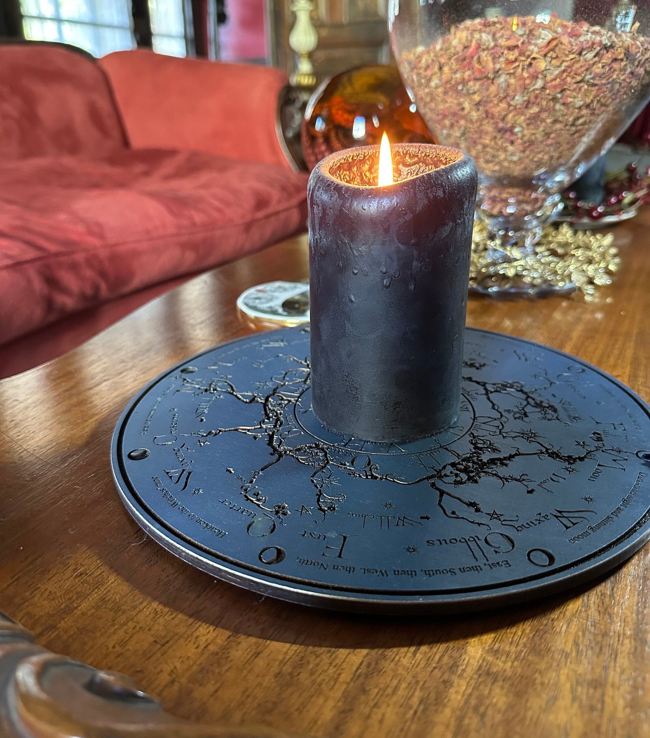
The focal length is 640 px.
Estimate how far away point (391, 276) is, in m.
0.40
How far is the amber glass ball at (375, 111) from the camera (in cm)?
91.5
